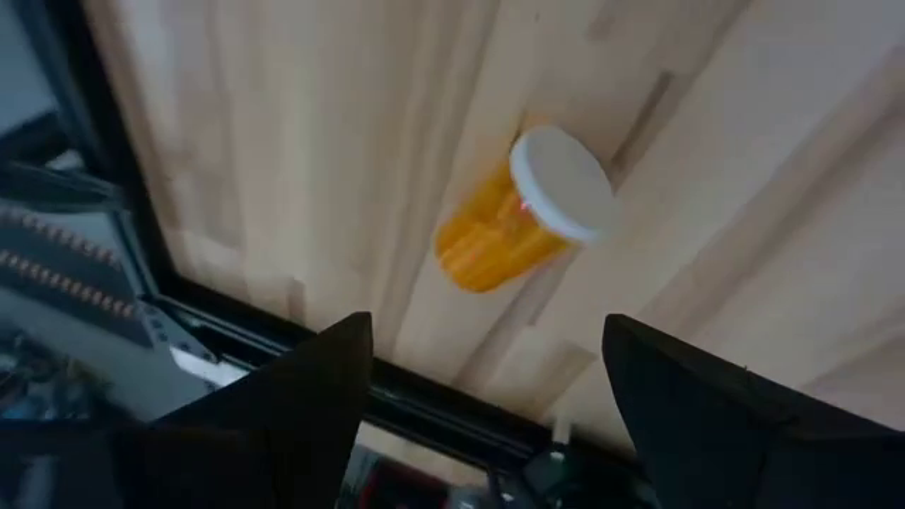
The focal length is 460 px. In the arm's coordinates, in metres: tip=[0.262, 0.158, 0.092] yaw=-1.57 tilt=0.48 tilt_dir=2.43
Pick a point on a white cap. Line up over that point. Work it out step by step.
White cap: pixel (560, 181)
Spot straight below the gripper: (545, 202)
Gap right in the image: about 0.003 m
Gap up in the image: about 0.002 m
Image right, in the arm's axes = (cos(yaw), sin(yaw)) = (cos(-1.57), sin(-1.57)) = (0.001, -1.000)
Image up, in the arm's axes = (-sin(yaw), cos(yaw)) = (1.000, 0.001)
Move = gap right * image right + gap up * image up = 0.003 * (0.001, -1.000) + 0.002 * (1.000, 0.001) = (0.002, -0.003) m
New position = tip + move = (0.262, 0.158) + (0.002, -0.003) = (0.264, 0.155) m
Length of the move = sqrt(0.002^2 + (-0.003)^2) = 0.004 m
Lined up before moving (within 0.02 m)? 0.004 < 0.02, so yes
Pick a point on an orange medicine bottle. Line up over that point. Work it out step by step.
Orange medicine bottle: pixel (539, 211)
Spot straight below the gripper: (545, 202)
Gap right in the image: about -0.002 m
Gap up in the image: about -0.003 m
Image right, in the arm's axes = (cos(yaw), sin(yaw)) = (cos(-1.57), sin(-1.57)) = (0.001, -1.000)
Image up, in the arm's axes = (-sin(yaw), cos(yaw)) = (1.000, 0.001)
Move = gap right * image right + gap up * image up = -0.002 * (0.001, -1.000) + (-0.003) * (1.000, 0.001) = (-0.003, 0.002) m
New position = tip + move = (0.262, 0.158) + (-0.003, 0.002) = (0.259, 0.160) m
Length of the move = sqrt((-0.003)^2 + 0.002^2) = 0.004 m
Lined up before moving (within 0.02 m)? 0.004 < 0.02, so yes
